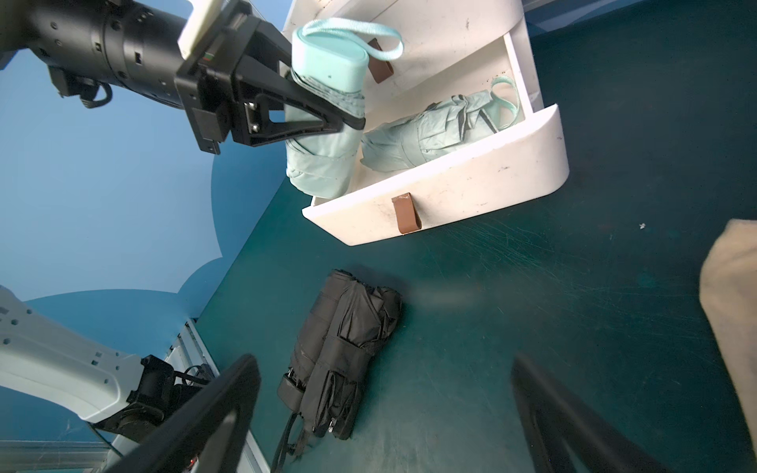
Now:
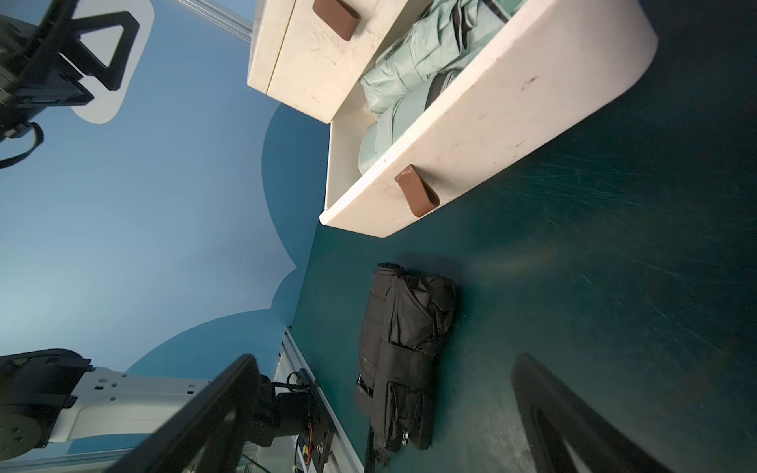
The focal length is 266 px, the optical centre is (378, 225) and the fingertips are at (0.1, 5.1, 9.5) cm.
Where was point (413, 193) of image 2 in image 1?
[403, 214]
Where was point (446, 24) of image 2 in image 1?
[452, 119]
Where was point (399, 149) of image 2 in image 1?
[406, 179]
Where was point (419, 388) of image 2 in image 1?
[355, 381]
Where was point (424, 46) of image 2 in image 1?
[432, 128]
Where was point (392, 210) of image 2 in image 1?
[373, 224]
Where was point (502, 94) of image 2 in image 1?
[487, 169]
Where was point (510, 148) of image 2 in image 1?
[476, 205]
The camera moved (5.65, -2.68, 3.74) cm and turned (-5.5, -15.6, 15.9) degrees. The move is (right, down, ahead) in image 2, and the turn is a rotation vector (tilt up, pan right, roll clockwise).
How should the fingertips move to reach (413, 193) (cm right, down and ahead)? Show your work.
In image 1: (403, 214)
Lens distortion: small
Without the rotation = (403, 214) rotated by (5.5, 15.6, -15.9) degrees = (472, 169)
Parallax in x = 472 - 413 = 59 px
Pixels from centre = 472 - 378 = 94 px
Depth = (focal length * move right - pixels from centre * move ahead) / parallax = (266 * 5.65 - 94 * 3.74) / 59 = (1502.9 - 351.56) / 59 = 1151.34 / 59 = 19.5 cm
Right of the camera ~ 2.5 cm
Down from the camera ~ -2.1 cm
Offset = (right, down, depth) - fingertips = (2.5, -2.1, 19.5) - (0.1, 5.1, 9.5) = (2.4, -7.2, 10.0) cm
Between the fingers? no
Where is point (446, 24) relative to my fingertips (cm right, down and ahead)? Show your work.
In image 1: (452, 119)
Lens distortion: small, but non-square pixels can throw off triangulation
Estimated depth ~ 19.5 cm
Right of the camera ~ 5.0 cm
Down from the camera ~ -13.7 cm
Offset = (right, down, depth) - fingertips = (5.0, -13.7, 19.5) - (0.1, 5.1, 9.5) = (4.9, -18.8, 10.0) cm
Between the fingers? no
